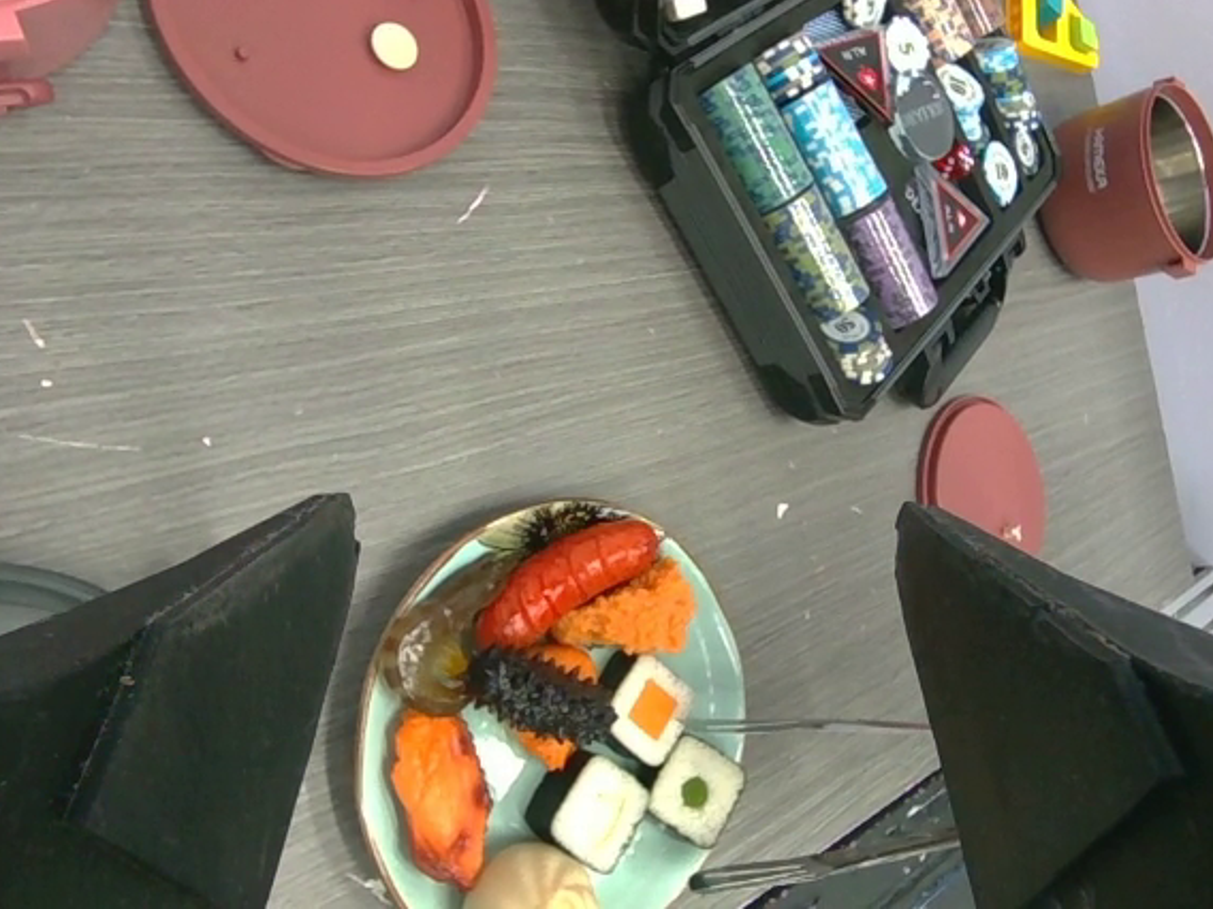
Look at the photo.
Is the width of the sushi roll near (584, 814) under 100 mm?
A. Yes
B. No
A
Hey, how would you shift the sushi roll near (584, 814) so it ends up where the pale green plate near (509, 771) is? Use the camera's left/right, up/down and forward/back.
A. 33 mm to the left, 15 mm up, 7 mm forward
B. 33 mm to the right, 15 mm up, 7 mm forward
A
